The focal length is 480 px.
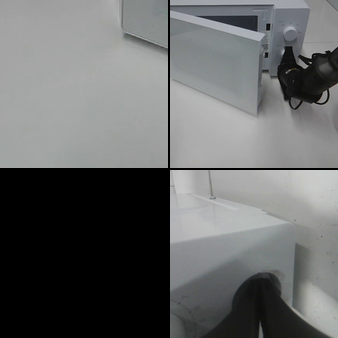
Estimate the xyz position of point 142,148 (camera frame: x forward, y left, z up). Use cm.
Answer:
(38.0, -4.6, -5.2)

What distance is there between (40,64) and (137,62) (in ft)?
0.302

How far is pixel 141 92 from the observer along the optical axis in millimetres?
428

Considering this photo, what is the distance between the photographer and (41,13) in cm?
52.3

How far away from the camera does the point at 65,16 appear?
51.8cm

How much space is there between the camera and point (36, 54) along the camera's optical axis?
47.3 centimetres

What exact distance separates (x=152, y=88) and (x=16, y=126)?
0.405ft

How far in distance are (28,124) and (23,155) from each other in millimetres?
33

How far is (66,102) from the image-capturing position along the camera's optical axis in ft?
1.388

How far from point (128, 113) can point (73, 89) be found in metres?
0.058

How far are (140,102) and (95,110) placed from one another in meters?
0.040

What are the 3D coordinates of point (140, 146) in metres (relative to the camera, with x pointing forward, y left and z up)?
(0.382, -0.045, -0.050)

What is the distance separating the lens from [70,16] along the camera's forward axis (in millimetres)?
518

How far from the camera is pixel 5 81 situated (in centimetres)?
44.5

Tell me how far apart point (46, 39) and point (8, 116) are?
0.107 meters

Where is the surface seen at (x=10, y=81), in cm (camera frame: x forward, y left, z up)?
(44.5, 6.6, 0.2)

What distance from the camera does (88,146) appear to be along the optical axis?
385 millimetres

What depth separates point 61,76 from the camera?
0.447 m
